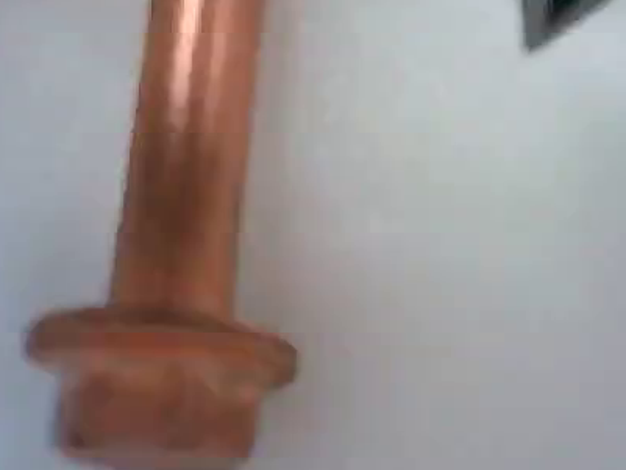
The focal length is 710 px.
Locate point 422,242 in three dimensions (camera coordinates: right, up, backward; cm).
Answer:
(2.4, -0.2, -16.0)

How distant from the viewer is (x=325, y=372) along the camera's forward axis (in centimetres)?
16.7

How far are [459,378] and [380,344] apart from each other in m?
0.021

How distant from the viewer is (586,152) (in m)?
0.158

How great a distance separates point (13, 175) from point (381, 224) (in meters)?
0.080

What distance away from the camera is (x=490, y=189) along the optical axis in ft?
0.520

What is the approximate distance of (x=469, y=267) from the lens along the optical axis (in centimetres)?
16.3

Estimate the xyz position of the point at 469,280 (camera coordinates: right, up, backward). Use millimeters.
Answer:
(35, -10, -163)

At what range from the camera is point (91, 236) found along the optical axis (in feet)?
0.503

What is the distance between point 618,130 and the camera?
15.8 cm

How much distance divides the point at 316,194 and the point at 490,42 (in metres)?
0.050

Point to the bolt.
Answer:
(191, 144)

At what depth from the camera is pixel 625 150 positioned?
0.159 m

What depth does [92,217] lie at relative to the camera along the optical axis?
15.3 cm
